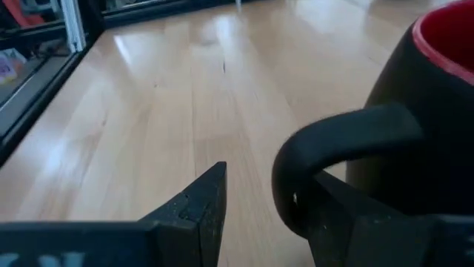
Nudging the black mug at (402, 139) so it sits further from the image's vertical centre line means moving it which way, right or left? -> right
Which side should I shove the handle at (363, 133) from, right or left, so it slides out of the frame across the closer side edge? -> left
